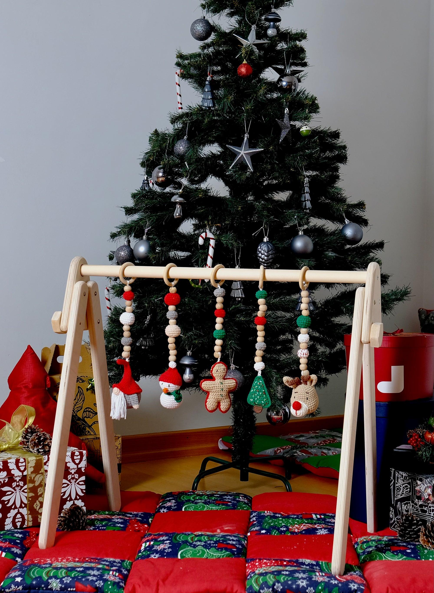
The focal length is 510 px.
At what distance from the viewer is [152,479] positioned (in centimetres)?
167

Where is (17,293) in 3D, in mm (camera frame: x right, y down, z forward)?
(-671, -11, 1717)

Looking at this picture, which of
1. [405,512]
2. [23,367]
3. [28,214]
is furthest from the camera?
[28,214]

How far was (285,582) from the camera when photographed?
90cm

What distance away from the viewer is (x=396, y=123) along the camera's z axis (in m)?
2.24

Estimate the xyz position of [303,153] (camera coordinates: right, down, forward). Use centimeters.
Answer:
(23, -37, 133)

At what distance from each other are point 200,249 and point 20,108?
84 cm

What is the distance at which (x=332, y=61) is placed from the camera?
82.7 inches

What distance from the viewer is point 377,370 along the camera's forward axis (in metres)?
1.20

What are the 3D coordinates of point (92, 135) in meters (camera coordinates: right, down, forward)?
(-0.43, -0.56, 1.78)

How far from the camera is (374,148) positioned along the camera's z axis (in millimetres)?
2201

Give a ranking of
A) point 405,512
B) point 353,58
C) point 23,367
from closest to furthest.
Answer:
1. point 405,512
2. point 23,367
3. point 353,58

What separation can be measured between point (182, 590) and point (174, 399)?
14.1 inches

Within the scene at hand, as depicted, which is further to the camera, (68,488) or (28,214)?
(28,214)

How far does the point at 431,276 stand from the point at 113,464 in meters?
1.68

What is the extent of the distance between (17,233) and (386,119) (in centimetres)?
159

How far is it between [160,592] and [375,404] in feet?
1.93

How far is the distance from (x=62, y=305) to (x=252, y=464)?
2.84 ft

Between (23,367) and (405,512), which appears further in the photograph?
(23,367)

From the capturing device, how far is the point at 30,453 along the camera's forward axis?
3.94 ft

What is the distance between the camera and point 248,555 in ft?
3.31

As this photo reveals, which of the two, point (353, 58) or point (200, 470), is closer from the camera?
point (200, 470)

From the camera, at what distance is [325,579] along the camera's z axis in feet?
2.98
